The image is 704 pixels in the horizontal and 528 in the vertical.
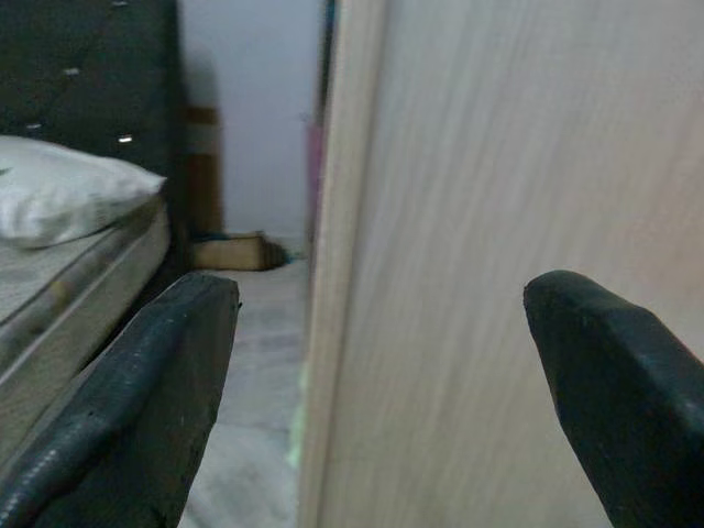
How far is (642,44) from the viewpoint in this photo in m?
0.181

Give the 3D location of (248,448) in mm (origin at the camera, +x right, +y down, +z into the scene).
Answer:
(-235, 428, 1014)

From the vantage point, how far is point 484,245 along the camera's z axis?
22.0cm

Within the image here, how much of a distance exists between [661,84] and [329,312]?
181 mm

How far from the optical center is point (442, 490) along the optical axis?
0.302 m

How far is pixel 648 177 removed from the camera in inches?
8.20

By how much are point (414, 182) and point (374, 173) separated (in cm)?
1.9

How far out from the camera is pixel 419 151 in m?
0.197

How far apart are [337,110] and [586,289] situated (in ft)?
0.445

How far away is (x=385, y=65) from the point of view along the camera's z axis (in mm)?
180

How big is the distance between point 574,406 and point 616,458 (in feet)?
0.042

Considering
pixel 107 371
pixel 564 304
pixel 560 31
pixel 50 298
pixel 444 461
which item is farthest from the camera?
pixel 50 298

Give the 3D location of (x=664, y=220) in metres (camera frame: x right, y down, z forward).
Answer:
(0.154, -0.019, 0.219)

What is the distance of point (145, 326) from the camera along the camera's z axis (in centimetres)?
7.0

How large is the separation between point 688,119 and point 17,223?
3.648ft

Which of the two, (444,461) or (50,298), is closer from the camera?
(444,461)

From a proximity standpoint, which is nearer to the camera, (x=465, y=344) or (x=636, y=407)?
(x=636, y=407)

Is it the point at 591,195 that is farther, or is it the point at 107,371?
the point at 591,195

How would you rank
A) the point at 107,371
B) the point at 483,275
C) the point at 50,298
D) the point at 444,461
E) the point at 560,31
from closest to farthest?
the point at 107,371
the point at 560,31
the point at 483,275
the point at 444,461
the point at 50,298

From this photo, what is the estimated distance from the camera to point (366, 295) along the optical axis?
22.8 cm

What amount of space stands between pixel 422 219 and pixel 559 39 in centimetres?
9.1

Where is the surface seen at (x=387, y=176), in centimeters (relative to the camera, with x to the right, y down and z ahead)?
(1.6, -3.7, 20.1)

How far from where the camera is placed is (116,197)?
1.120 metres
